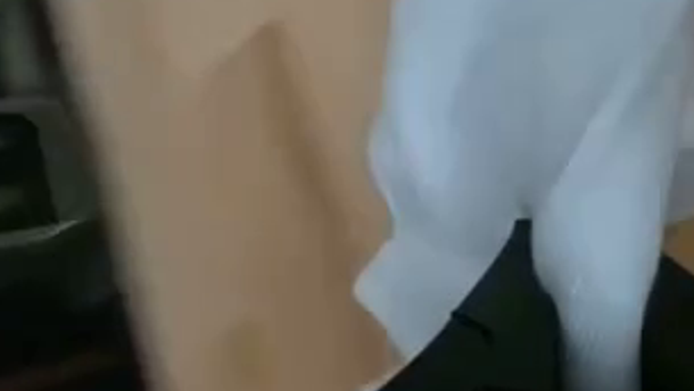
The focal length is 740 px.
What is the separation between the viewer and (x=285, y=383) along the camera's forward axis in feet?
0.683

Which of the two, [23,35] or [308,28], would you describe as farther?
[23,35]

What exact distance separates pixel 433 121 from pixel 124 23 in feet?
0.462

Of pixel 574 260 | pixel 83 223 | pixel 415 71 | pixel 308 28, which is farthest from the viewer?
pixel 83 223

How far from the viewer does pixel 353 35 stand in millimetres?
182

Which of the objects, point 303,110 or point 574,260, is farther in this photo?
point 303,110

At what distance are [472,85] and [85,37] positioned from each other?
16.9cm

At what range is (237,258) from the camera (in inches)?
8.57

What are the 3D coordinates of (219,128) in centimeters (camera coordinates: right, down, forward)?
(-3.4, -1.9, 21.9)

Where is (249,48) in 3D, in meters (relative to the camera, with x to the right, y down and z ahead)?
(-0.026, -0.040, 0.208)

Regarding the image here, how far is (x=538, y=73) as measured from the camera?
128mm

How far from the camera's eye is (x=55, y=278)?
26.3cm

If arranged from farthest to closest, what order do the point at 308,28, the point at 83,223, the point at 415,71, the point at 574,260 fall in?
the point at 83,223 > the point at 308,28 > the point at 415,71 > the point at 574,260

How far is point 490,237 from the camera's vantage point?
13.4cm

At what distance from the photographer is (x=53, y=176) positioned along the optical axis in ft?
0.830

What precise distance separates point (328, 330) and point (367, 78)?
6.4 cm

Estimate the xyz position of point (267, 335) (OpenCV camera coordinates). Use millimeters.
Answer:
(-20, 37, 212)

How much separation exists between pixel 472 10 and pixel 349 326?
8.8 centimetres

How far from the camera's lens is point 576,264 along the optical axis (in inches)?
3.41

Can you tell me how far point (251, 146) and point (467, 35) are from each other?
0.089m

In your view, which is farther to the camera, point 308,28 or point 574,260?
point 308,28

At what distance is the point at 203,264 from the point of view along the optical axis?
228 millimetres
